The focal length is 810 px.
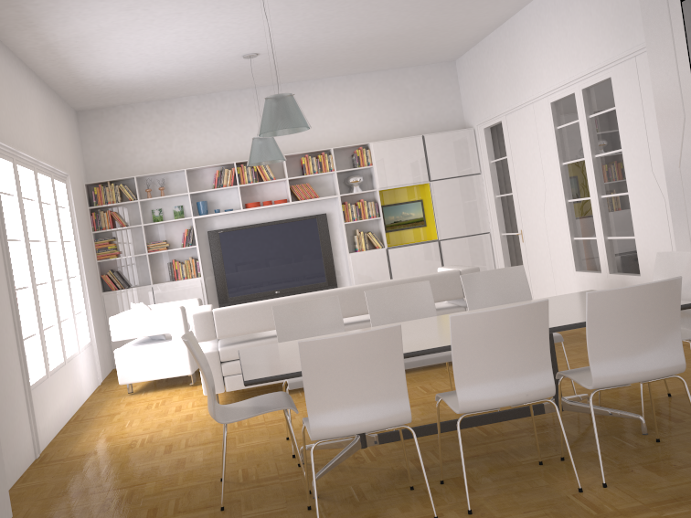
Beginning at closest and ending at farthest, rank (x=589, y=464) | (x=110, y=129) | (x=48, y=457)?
(x=589, y=464) < (x=48, y=457) < (x=110, y=129)

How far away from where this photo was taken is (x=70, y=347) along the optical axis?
8329mm

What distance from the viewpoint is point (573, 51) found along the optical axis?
26.5 ft

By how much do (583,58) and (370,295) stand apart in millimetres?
3751

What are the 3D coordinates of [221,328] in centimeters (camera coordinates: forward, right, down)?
(705, -108, 61)

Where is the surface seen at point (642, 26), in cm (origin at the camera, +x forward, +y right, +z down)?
(682, 247, -194)

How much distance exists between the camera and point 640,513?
3522 mm

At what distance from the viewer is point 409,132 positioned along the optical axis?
1157 centimetres

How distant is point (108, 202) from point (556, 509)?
825 centimetres

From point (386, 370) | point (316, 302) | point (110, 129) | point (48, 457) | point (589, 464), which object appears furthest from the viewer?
point (110, 129)

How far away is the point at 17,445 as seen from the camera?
572 centimetres

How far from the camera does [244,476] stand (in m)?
4.90

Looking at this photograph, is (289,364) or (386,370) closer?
(386,370)

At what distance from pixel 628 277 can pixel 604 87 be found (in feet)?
5.91

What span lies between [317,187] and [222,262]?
1.68 metres

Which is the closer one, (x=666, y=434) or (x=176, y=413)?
(x=666, y=434)

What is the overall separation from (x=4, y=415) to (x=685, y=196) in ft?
17.2

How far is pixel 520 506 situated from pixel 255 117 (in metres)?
8.32

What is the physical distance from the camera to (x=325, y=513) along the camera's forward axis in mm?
4055

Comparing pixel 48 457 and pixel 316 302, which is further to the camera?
pixel 48 457

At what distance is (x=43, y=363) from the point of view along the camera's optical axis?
6890 mm

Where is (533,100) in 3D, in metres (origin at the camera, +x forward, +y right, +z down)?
(9.18, 2.11, -1.79)

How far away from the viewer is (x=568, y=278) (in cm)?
907
